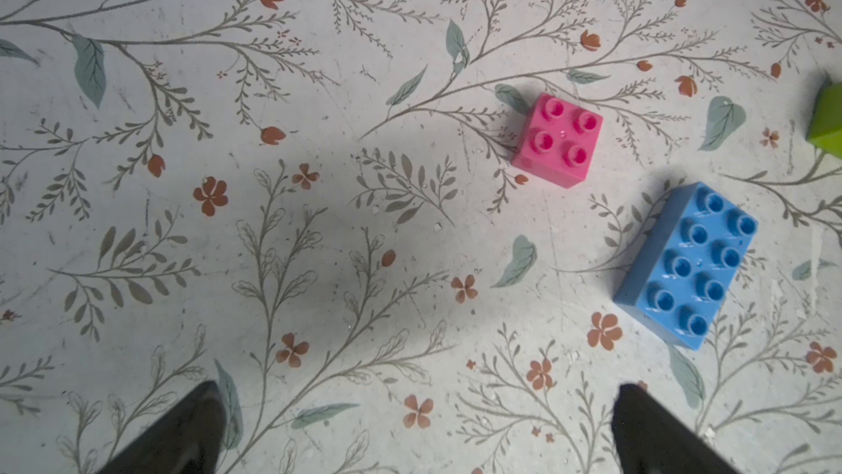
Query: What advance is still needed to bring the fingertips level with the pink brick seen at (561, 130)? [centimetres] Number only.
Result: 11
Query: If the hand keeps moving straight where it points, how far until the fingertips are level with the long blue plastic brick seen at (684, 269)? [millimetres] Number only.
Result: 73
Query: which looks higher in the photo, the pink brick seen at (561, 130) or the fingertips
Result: the pink brick seen at (561, 130)
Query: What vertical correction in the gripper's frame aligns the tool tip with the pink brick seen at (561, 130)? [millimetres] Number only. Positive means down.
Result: -28
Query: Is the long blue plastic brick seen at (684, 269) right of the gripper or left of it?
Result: right
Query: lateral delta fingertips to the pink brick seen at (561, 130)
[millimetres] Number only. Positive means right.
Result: 63
